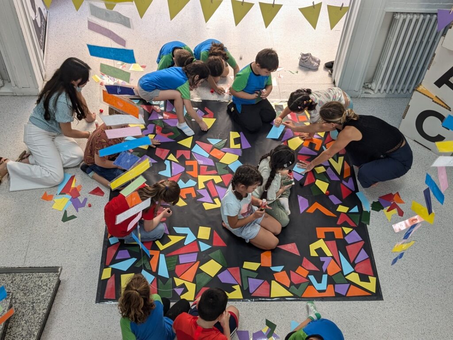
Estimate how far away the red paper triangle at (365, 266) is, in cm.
280.3
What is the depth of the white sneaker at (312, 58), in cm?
441.4
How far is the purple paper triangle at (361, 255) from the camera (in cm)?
286.5
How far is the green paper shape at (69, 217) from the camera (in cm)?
295.1
